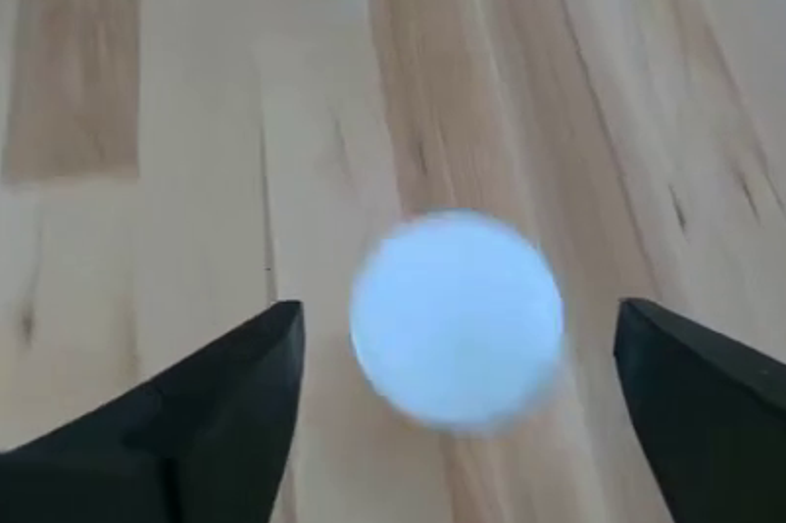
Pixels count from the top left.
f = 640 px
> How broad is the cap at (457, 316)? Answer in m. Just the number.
0.044
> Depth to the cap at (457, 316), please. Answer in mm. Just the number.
131
